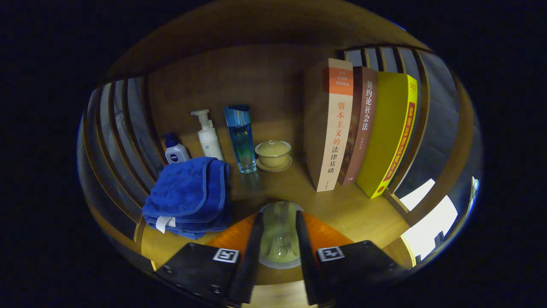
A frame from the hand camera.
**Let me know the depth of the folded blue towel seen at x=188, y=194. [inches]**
7.1 in

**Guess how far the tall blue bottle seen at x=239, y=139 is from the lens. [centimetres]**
28.5 cm

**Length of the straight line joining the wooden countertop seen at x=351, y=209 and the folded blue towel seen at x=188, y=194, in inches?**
11.1 in

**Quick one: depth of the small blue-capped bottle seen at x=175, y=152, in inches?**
11.1 in

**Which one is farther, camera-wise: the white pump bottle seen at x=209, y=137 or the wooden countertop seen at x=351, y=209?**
the white pump bottle

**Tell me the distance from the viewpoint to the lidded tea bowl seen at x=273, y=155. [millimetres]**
294 mm

